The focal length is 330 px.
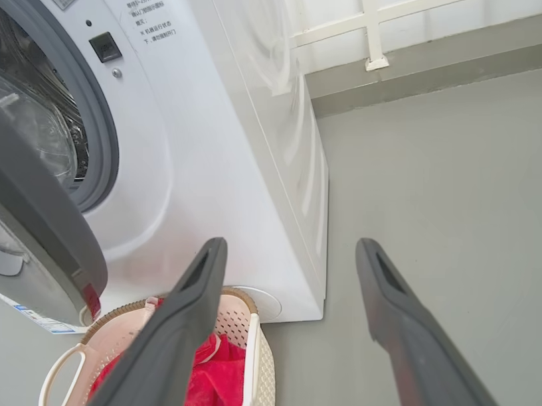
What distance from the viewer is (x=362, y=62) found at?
3.553 ft

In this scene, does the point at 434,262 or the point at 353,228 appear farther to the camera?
the point at 353,228

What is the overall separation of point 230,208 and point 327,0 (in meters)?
0.921

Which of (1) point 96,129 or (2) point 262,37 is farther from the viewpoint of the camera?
(2) point 262,37

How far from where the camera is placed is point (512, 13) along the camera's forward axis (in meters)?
0.983

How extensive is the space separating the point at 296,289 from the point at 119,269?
0.257 m

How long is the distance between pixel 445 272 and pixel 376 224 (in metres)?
0.163

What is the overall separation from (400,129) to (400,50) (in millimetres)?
410

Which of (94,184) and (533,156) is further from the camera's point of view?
(533,156)

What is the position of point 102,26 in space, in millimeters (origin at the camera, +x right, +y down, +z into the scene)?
(-142, -149, 272)

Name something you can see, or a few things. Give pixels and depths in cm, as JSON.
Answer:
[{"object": "washing machine", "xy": [202, 155], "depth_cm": 32.6}]

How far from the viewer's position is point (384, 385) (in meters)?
0.430

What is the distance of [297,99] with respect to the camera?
1.847ft

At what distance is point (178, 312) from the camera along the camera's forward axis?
78mm

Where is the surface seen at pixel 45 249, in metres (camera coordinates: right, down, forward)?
(-0.156, 0.032, 0.229)

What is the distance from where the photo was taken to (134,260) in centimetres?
46.0

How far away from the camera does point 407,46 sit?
1.102 metres

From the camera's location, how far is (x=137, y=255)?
0.453 m
